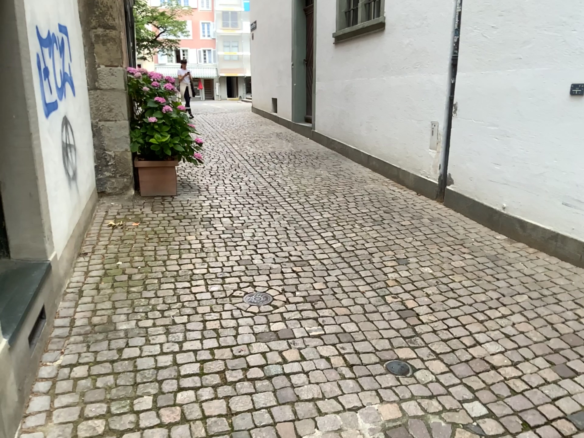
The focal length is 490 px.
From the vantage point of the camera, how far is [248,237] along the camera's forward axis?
4164 millimetres

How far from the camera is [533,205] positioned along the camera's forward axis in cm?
376

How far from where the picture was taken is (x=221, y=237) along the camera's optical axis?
13.6 ft

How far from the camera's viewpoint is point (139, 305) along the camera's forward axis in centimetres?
293

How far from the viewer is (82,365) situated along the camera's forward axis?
2.33 meters

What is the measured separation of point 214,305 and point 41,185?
1199mm

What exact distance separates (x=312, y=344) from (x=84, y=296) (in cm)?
146

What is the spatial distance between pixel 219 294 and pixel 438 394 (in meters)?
1.48

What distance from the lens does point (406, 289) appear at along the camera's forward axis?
323 cm

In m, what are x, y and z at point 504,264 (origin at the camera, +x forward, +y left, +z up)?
(3.53, -1.58, -0.33)

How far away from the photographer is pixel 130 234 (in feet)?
13.6

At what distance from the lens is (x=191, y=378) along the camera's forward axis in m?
2.28

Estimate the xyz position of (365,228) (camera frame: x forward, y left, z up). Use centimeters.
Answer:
(439, -70, -8)

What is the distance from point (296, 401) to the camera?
216 cm

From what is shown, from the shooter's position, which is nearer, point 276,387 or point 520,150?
point 276,387

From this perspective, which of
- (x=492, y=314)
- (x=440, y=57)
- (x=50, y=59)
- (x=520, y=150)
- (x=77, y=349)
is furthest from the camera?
(x=440, y=57)

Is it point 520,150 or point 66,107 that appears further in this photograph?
point 520,150

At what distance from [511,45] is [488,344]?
2.52m

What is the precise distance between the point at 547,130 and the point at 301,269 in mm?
2085

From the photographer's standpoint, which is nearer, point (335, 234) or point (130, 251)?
point (130, 251)

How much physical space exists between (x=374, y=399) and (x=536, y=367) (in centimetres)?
87

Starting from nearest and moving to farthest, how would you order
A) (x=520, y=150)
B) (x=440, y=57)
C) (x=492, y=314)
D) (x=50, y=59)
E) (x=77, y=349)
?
(x=77, y=349) → (x=492, y=314) → (x=50, y=59) → (x=520, y=150) → (x=440, y=57)

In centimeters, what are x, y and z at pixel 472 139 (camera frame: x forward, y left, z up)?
(444, -169, 73)
